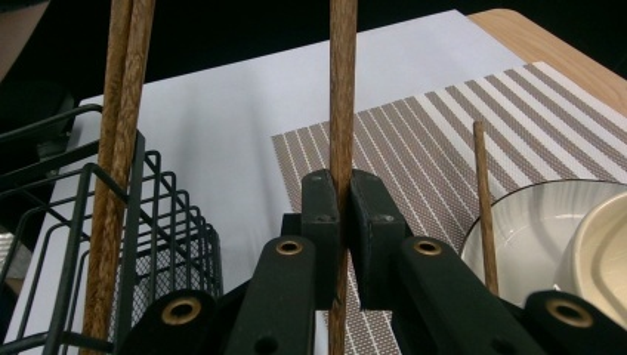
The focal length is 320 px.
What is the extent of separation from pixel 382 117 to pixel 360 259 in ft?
0.835

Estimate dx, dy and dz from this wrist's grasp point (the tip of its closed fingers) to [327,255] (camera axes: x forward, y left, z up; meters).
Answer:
(-0.036, 0.005, -0.012)

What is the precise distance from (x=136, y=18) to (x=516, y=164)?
277 mm

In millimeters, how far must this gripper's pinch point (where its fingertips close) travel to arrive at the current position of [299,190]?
164

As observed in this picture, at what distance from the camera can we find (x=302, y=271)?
0.063 metres

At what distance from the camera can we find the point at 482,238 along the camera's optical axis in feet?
0.621

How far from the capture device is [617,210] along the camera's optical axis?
15.7 centimetres

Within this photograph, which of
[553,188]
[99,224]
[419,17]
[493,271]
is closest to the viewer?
[99,224]

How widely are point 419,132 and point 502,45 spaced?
0.578ft

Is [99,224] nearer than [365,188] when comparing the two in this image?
No

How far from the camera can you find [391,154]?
286 mm

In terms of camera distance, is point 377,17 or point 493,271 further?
point 377,17

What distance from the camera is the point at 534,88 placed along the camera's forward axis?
31.5 cm

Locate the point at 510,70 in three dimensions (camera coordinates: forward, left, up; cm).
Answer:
(33.6, -20.9, 11.3)

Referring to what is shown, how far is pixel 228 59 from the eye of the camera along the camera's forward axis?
1.523ft

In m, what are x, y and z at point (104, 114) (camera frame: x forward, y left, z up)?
(0.130, 0.085, 0.025)

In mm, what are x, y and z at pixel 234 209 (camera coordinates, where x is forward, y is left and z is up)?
(272, 66, -27)

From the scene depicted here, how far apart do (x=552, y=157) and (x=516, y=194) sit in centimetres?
8.6

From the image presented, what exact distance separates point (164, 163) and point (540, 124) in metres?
0.353

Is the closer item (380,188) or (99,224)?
(380,188)

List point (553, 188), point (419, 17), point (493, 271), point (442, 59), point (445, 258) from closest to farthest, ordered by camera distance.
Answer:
point (445, 258) → point (493, 271) → point (553, 188) → point (442, 59) → point (419, 17)

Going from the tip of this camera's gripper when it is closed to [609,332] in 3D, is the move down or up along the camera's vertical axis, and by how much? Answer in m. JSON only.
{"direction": "down", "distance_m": 0.018}

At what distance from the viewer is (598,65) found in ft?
1.165

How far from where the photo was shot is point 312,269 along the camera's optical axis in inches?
2.49

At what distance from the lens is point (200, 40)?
45.0cm

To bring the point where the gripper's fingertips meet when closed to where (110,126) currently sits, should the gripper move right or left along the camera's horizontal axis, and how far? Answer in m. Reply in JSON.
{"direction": "left", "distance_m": 0.091}

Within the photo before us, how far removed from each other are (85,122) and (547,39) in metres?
0.573
